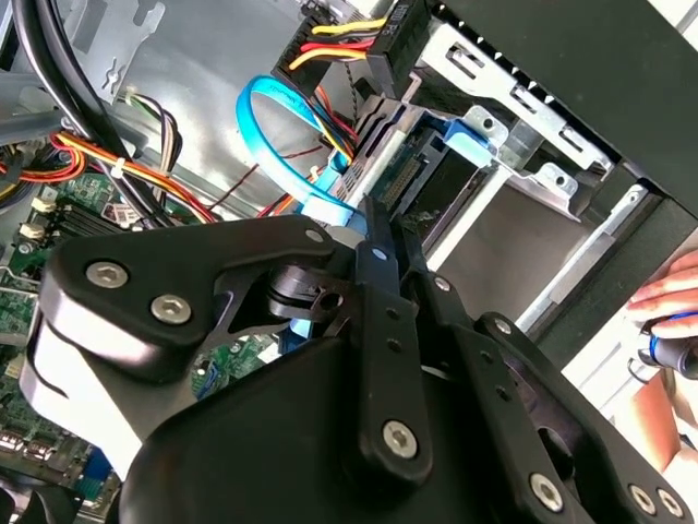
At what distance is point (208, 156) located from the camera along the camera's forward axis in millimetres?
296

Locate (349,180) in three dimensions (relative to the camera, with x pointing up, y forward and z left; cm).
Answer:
(3.5, 19.3, -0.1)

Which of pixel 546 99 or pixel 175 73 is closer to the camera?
pixel 546 99

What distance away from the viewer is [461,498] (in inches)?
2.63

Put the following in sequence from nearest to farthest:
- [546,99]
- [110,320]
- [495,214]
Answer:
[110,320] < [546,99] < [495,214]

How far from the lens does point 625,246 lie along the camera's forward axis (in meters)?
0.15

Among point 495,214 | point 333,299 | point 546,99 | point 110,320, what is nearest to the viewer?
point 110,320

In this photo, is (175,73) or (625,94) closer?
(625,94)

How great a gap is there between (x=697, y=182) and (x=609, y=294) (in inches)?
1.83

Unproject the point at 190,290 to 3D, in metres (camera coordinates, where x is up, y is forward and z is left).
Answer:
(-0.006, 0.077, 0.028)

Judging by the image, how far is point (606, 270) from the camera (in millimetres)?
155

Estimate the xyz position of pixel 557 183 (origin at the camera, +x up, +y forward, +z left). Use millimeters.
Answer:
(28, 157, -77)

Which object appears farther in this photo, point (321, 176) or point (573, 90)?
point (321, 176)

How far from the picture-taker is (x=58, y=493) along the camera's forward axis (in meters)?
0.30

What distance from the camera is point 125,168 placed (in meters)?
0.19

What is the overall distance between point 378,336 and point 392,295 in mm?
17

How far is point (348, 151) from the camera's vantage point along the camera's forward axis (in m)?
0.20

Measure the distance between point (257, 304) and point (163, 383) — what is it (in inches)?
1.59

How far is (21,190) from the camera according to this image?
26.7 centimetres

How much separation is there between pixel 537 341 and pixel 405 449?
121 millimetres

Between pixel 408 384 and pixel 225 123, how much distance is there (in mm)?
258

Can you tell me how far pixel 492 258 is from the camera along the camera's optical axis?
24.1 cm

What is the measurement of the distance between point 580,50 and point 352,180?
0.09m
